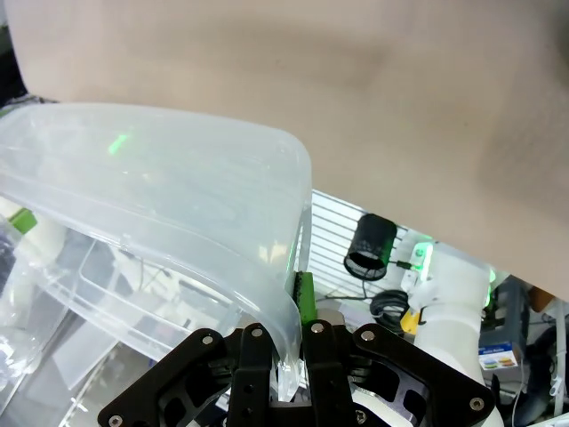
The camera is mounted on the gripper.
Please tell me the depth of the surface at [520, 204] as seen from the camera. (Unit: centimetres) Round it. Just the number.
29
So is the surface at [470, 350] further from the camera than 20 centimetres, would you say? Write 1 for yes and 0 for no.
1
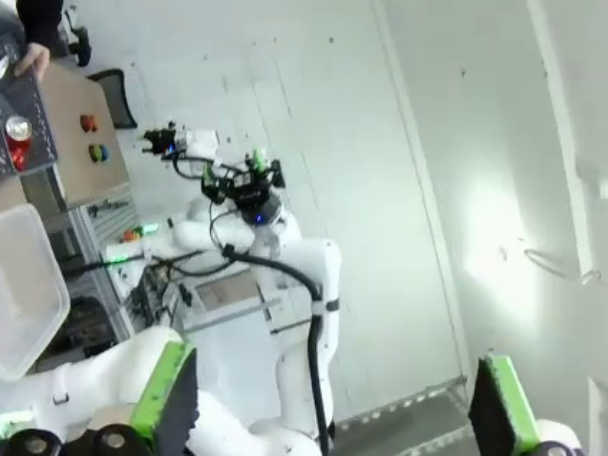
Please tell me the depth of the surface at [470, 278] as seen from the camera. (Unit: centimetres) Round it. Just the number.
288
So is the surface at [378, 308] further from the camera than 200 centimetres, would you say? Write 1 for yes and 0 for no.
1
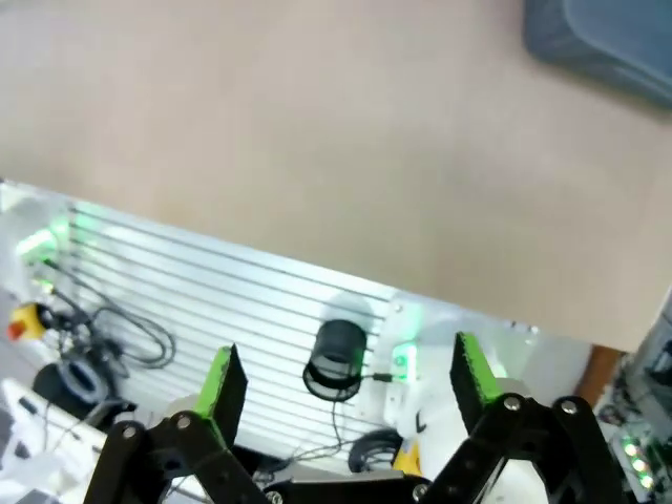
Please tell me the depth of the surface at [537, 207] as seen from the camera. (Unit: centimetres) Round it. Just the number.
34
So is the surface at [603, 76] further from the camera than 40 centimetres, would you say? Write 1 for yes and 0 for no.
0
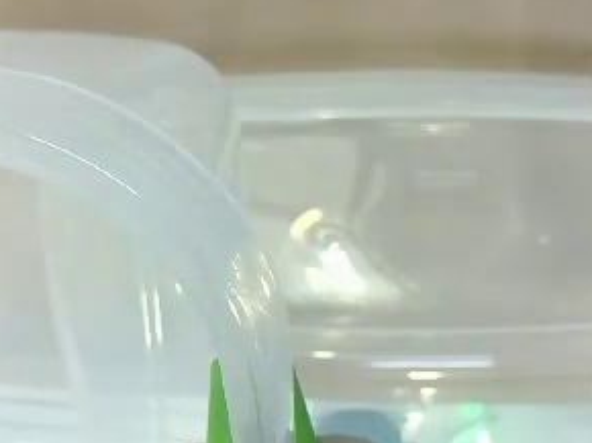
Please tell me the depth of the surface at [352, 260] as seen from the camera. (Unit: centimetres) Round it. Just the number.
37
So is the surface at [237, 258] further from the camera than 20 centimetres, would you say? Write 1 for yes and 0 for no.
0
